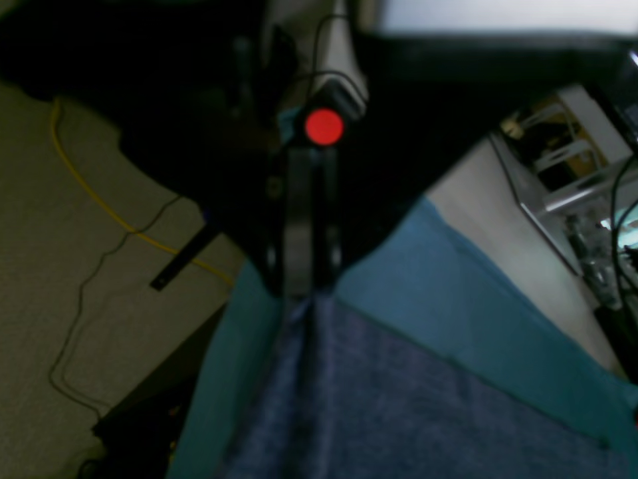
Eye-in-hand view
real distance pixel x=72, y=247 to pixel x=76, y=365 (centimetres) = 28.1
straight-line distance pixel x=575, y=148 to pixel x=438, y=235 (centimetres) = 97.6
pixel x=76, y=365 rearward offset from pixel x=438, y=235 (centimetres) = 40.4
lens-to-pixel x=526, y=239 distance (centimetres) = 63.5
